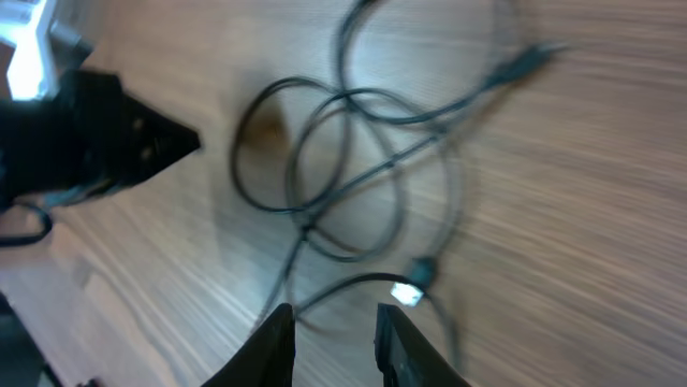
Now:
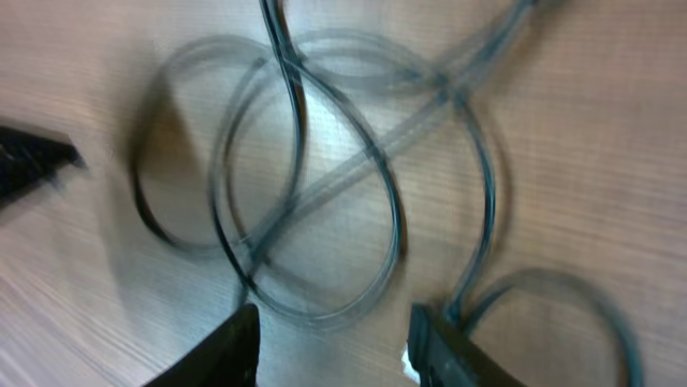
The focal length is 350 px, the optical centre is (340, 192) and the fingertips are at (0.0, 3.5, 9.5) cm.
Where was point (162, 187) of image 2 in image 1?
[252, 167]
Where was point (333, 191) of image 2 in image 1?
[362, 185]
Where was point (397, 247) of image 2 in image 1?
[396, 224]
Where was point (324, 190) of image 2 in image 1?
[356, 184]
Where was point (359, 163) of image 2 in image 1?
[379, 170]
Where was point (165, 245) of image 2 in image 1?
[251, 207]
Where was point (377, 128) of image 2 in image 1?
[394, 148]
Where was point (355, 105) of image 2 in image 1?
[383, 133]
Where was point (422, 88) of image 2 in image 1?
[423, 130]
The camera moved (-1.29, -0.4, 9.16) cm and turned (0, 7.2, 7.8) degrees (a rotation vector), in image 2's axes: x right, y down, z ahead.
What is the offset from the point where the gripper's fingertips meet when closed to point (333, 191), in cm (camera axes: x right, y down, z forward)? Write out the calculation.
In image 1: (362, 185)
Lens distortion: small
Corrected for the turn = (362, 185) rotated by (0, -7.2, -7.8) degrees = (317, 185)
Disparity in x = 317 - 333 = -16 px
Pixels from centre = 317 - 340 = -23 px
Depth = (focal length * move right - pixels from centre * move ahead) / disparity = (350 * (-1.29) - (-23) * 9.16) / (-16) = (-451.5 - (-210.68)) / (-16) = -240.82 / (-16) = 15.1 cm
Right of the camera = (x - centre x) * depth / focal length = (333 - 340) * 15.1 / 350 = -0.3 cm
Down from the camera = (y - centre y) * depth / focal length = (191 - 192) * 15.1 / 350 = 0.0 cm
From the fingertips = (right, down, depth) - fingertips = (-0.3, 0.0, 15.1) - (0.0, 3.5, 9.5) = (-0.3, -3.5, 5.6) cm
Between the fingers? no
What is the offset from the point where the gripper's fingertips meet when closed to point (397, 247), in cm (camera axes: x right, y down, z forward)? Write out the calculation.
In image 1: (396, 224)
Lens distortion: small
Corrected for the turn = (396, 224) rotated by (0, -7.2, -7.8) degrees = (355, 219)
Disparity in x = 355 - 397 = -42 px
Pixels from centre = 355 - 340 = 15 px
Depth = (focal length * move right - pixels from centre * move ahead) / disparity = (350 * (-1.29) - 15 * 9.16) / (-42) = (-451.5 - 137.4) / (-42) = -588.9 / (-42) = 14.0 cm
Right of the camera = (x - centre x) * depth / focal length = (397 - 340) * 14.0 / 350 = 2.3 cm
Down from the camera = (y - centre y) * depth / focal length = (247 - 192) * 14.0 / 350 = 2.2 cm
From the fingertips = (right, down, depth) - fingertips = (2.3, 2.2, 14.0) - (0.0, 3.5, 9.5) = (2.3, -1.3, 4.5) cm
Between the fingers? no
